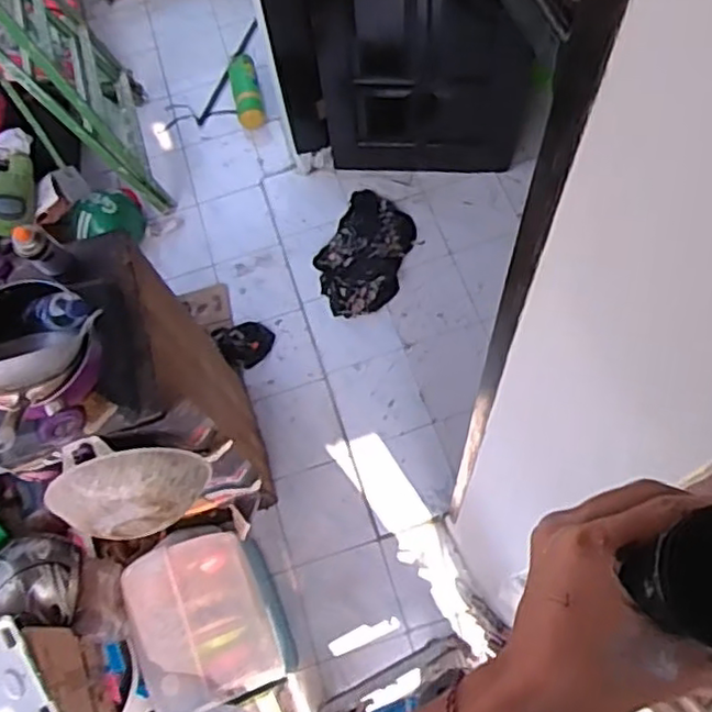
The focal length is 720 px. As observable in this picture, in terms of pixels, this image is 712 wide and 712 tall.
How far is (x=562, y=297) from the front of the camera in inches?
26.28

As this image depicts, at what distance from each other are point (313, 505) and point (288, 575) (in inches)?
9.29

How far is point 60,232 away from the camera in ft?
8.896

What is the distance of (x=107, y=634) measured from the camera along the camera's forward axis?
1925mm

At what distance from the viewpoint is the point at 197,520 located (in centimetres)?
224.5

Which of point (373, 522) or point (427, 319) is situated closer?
point (373, 522)

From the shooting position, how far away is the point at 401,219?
112.80 inches

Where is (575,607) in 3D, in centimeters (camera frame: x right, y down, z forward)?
(9.6, 11.0, 32.0)

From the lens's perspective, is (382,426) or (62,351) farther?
(382,426)

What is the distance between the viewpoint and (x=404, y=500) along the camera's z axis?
7.948 ft

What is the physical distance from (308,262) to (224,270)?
338 mm

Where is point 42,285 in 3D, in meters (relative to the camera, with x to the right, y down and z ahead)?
(-0.578, -0.131, 1.330)

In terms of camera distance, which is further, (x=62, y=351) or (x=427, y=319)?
(x=427, y=319)

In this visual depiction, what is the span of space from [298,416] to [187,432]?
982 mm

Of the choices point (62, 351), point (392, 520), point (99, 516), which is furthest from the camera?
point (392, 520)

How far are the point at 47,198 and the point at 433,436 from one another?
5.271 ft

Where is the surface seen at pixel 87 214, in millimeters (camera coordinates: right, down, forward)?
(-1001, -526, 2679)

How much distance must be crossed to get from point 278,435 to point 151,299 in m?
0.955

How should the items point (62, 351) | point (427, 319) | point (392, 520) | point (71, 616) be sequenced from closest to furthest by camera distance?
point (62, 351) < point (71, 616) < point (392, 520) < point (427, 319)

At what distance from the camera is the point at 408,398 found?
257.9 centimetres

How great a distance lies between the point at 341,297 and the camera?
105.83 inches

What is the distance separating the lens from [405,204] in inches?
113.76

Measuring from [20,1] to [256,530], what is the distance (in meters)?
1.820
